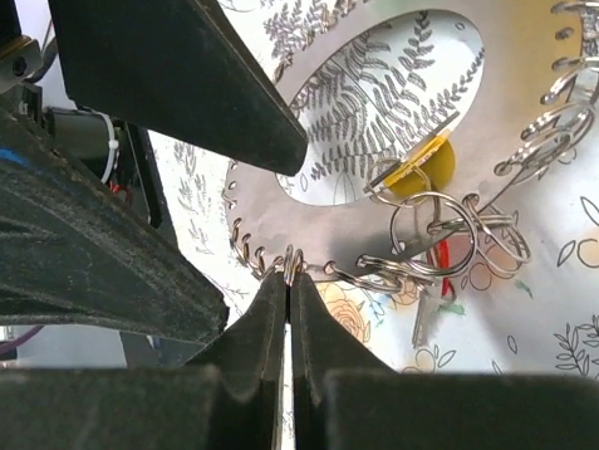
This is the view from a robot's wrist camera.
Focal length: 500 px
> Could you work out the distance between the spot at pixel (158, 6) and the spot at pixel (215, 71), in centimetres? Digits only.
2.0
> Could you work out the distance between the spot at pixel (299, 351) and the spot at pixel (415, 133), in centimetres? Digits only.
13.8
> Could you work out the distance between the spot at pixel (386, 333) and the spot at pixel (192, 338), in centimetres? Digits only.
12.6
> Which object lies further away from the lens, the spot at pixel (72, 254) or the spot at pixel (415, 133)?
spot at pixel (415, 133)
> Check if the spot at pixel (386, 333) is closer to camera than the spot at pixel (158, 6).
No
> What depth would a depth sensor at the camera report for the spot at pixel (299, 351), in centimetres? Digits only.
8.8
